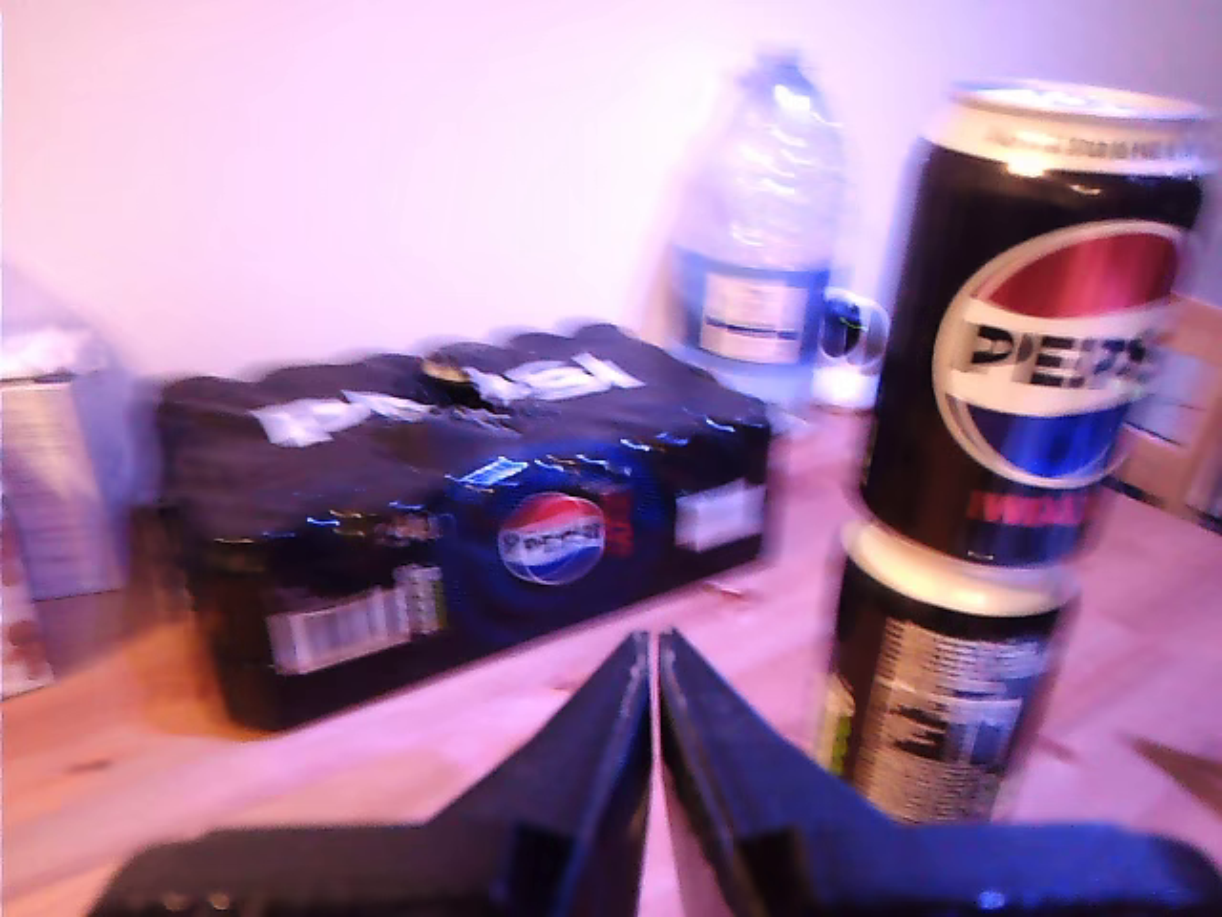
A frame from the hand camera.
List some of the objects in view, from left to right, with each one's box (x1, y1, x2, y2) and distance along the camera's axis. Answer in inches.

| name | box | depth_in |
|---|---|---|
| white cardboard box | [0, 518, 53, 697] | 18.9 |
| black pepsi multipack | [158, 325, 771, 728] | 17.9 |
| clear plastic water bottle | [670, 52, 844, 409] | 29.5 |
| black pepsi can | [861, 82, 1211, 565] | 7.3 |

